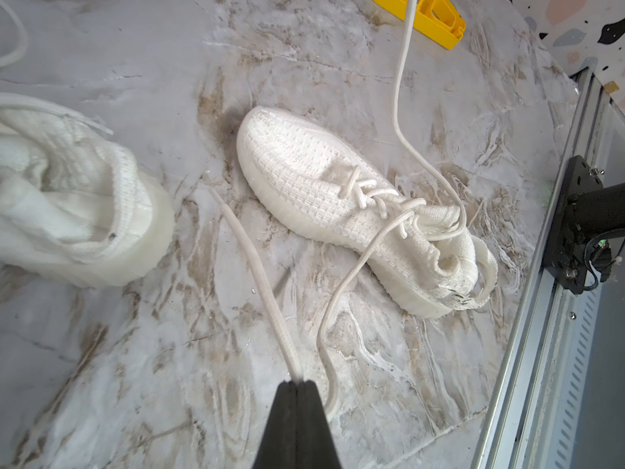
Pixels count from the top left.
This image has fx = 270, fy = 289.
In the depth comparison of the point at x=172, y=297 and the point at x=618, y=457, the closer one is the point at x=172, y=297.
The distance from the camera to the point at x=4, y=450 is 0.14 meters.
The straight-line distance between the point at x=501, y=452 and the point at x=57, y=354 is 0.39 meters.
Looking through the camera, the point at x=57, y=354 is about 0.15 meters away.
